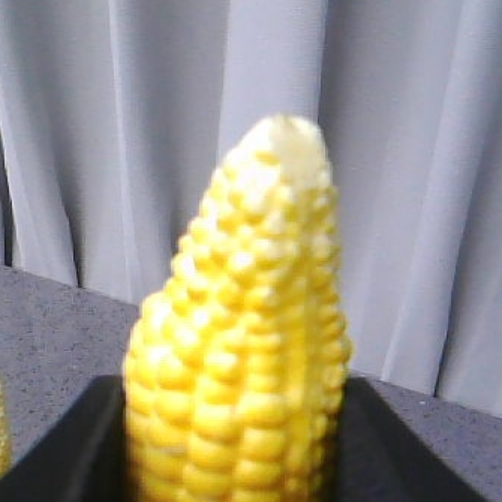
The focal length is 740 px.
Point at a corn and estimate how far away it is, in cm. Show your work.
Position in the image: (234, 367)
Opposite edges: (122, 369), (344, 378)
Size in the image = √((344 − 122)² + (378 − 369)²) = 222 px
Physical size ≈ 3.1 cm
Distance = focal length × physical size / size in the image = 740 × 3.1 / 222 = 10.3 cm
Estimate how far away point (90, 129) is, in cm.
67.5
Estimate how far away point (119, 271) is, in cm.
75.2
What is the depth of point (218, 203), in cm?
9.6
